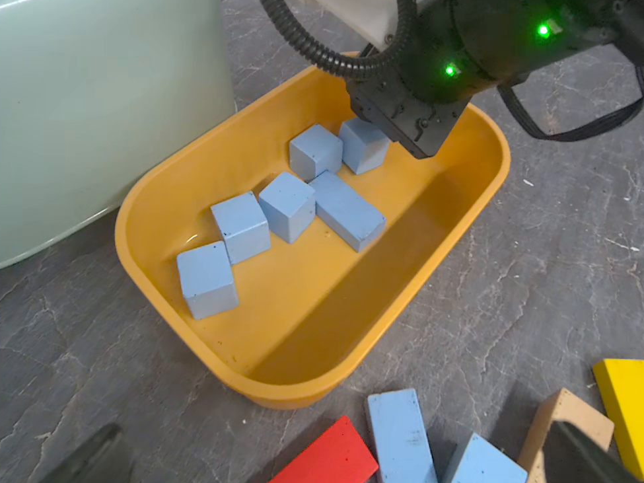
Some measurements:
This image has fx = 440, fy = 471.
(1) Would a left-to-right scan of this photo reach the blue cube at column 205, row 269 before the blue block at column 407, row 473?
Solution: yes
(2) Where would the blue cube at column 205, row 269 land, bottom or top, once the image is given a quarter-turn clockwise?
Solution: top
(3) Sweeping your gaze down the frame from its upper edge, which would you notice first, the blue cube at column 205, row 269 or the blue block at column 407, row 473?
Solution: the blue cube
